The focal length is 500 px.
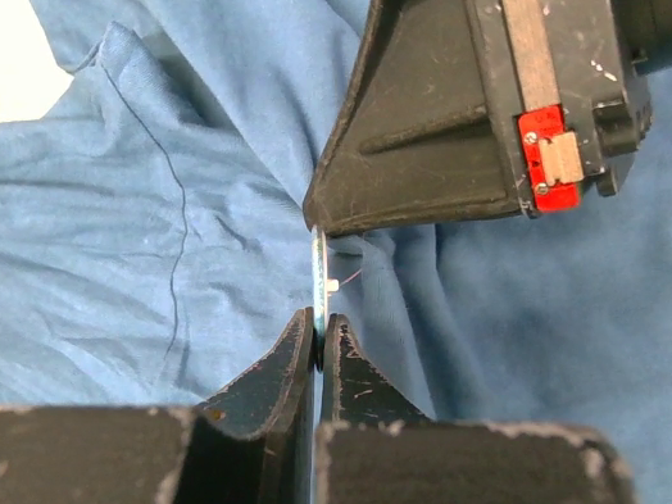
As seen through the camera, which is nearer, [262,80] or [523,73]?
[523,73]

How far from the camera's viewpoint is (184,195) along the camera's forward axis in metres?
0.216

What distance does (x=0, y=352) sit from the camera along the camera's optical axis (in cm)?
22.3

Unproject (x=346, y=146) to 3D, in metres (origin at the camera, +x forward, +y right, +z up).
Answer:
(0.153, 0.003, 0.032)

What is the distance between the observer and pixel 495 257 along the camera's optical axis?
0.666 feet

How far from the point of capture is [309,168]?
20.2 centimetres

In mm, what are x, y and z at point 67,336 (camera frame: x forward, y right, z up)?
(220, -118, -37)

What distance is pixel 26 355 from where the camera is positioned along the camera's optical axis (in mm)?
221

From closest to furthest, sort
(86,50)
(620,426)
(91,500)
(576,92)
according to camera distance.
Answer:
(91,500), (576,92), (620,426), (86,50)

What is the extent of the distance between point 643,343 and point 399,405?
16.2 cm

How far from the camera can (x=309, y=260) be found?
0.210m

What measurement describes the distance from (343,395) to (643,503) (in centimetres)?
17.7

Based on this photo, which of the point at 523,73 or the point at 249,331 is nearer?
the point at 523,73

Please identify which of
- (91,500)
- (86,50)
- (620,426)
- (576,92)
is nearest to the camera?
(91,500)

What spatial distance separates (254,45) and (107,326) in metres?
0.136

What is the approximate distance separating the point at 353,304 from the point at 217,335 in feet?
0.205

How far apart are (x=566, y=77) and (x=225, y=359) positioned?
0.551ft

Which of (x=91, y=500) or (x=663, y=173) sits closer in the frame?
(x=91, y=500)

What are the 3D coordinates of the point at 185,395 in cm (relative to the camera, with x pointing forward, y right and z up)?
(21.2, -6.4, -6.1)

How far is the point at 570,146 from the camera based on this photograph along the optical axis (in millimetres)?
96

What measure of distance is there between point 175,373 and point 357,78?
0.144 meters

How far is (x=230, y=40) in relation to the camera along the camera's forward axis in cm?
21.4

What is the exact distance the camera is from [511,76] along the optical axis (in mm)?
100
